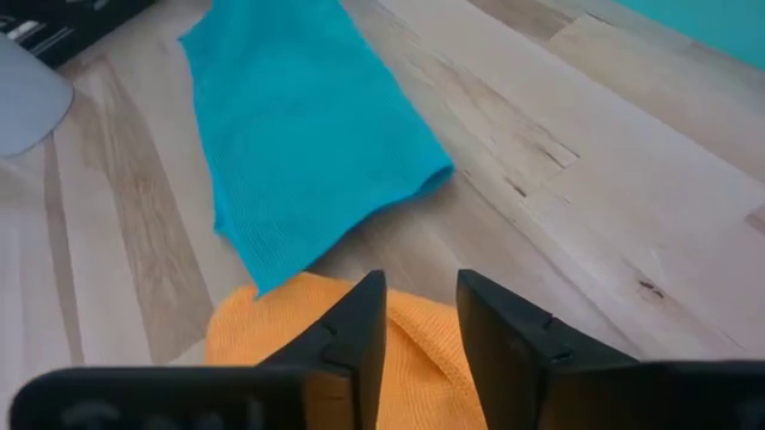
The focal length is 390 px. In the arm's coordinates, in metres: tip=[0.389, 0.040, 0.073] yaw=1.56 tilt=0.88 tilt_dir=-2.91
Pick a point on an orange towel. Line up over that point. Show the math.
Orange towel: pixel (428, 398)
Going straight down, the gripper lands at: (458, 339)
Gap right in the image ≈ -0.014 m
Gap up in the image ≈ -0.027 m
Image right, in the arm's axes = (cos(yaw), sin(yaw)) = (cos(1.56), sin(1.56)) = (0.011, 1.000)
Image up, in the arm's axes = (-sin(yaw), cos(yaw)) = (-1.000, 0.011)
Move = gap right × image right + gap up × image up = -0.014 × (0.011, 1.000) + (-0.027) × (-1.000, 0.011) = (0.027, -0.014) m
Goal = tip + move = (0.389, 0.040) + (0.027, -0.014) = (0.416, 0.026) m
Distance to move = √(0.027² + (-0.014)²) = 0.030 m
Lined up to begin with (within 0.02 m)? 0.030 ≥ 0.02, so no
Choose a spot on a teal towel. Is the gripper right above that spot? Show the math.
Teal towel: pixel (323, 148)
Going straight down, the gripper lands at: (458, 339)
Gap right in the image ≈ -0.076 m
Gap up in the image ≈ 0.122 m
Image right, in the arm's axes = (cos(yaw), sin(yaw)) = (cos(1.56), sin(1.56)) = (0.011, 1.000)
Image up, in the arm's axes = (-sin(yaw), cos(yaw)) = (-1.000, 0.011)
Move = gap right × image right + gap up × image up = -0.076 × (0.011, 1.000) + 0.122 × (-1.000, 0.011) = (-0.123, -0.075) m
Goal = tip + move = (0.389, 0.040) + (-0.123, -0.075) = (0.266, -0.035) m
Distance to move = √((-0.123)² + (-0.075)²) = 0.144 m
Lined up (within 0.02 m)? 0.144 ≥ 0.02, so no
